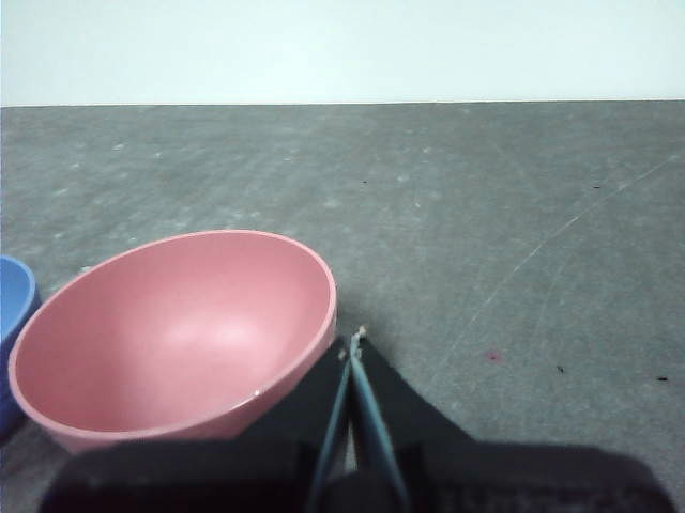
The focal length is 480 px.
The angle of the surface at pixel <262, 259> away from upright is 15°.
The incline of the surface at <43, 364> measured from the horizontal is 71°.
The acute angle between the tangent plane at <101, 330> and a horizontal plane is 70°.
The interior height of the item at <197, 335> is 74 mm.
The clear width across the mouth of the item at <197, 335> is 147 mm.
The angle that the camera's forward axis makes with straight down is 57°.
